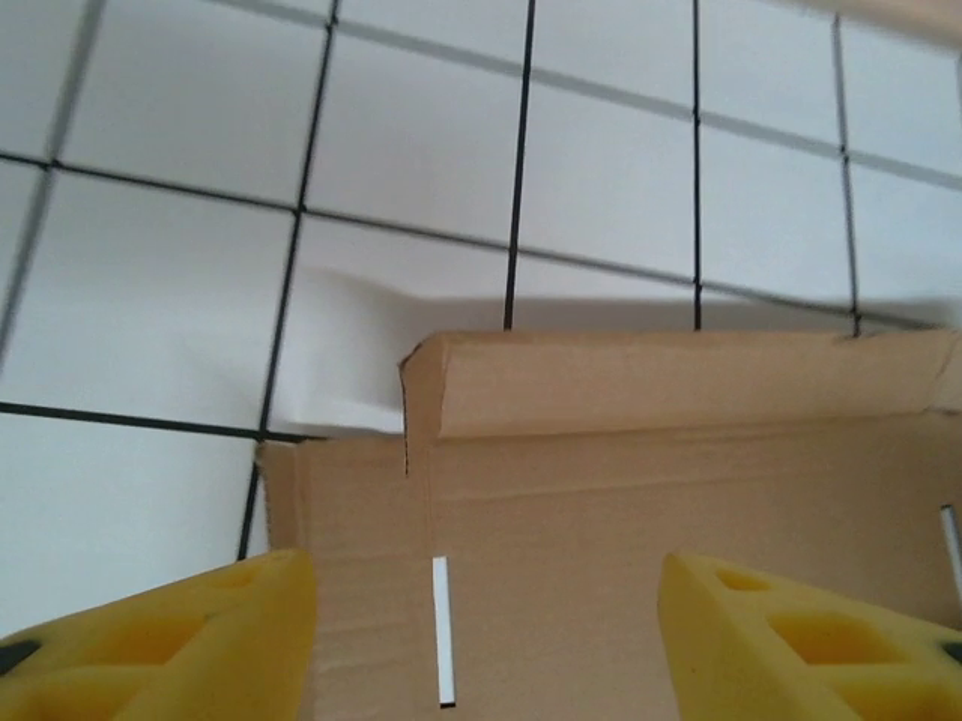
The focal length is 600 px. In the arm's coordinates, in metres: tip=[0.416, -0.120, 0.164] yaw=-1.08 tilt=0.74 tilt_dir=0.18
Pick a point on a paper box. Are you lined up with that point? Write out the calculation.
Paper box: at (677, 481)
Going straight down, the gripper lands at: (377, 535)
Offset right in the picture ≈ 0.138 m
Offset up in the picture ≈ 0.024 m
Picture right, in the arm's axes = (cos(yaw), sin(yaw)) = (cos(-1.08), sin(-1.08)) = (0.471, -0.882)
Picture up, in the arm's axes = (-sin(yaw), cos(yaw)) = (0.882, 0.471)
Move = offset right × picture right + offset up × picture up = 0.138 × (0.471, -0.882) + 0.024 × (0.882, 0.471) = (0.086, -0.110) m
New position = tip + move = (0.416, -0.120) + (0.086, -0.110) = (0.502, -0.230) m
Length of the move = √(0.086² + (-0.110)²) = 0.140 m
Lined up (within 0.02 m)? 0.140 ≥ 0.02, so no
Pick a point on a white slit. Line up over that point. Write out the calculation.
White slit: at (442, 631)
Going straight down, the gripper lands at: (377, 535)
Offset right in the picture ≈ 0.028 m
Offset up in the picture ≈ -0.038 m
Picture right, in the arm's axes = (cos(yaw), sin(yaw)) = (cos(-1.08), sin(-1.08)) = (0.471, -0.882)
Picture up, in the arm's axes = (-sin(yaw), cos(yaw)) = (0.882, 0.471)
Move = offset right × picture right + offset up × picture up = 0.028 × (0.471, -0.882) + (-0.038) × (0.882, 0.471) = (-0.020, -0.043) m
New position = tip + move = (0.416, -0.120) + (-0.020, -0.043) = (0.396, -0.163) m
Length of the move = √((-0.020)² + (-0.043)²) = 0.047 m
Lined up before moving (within 0.02 m)? 0.047 ≥ 0.02, so no
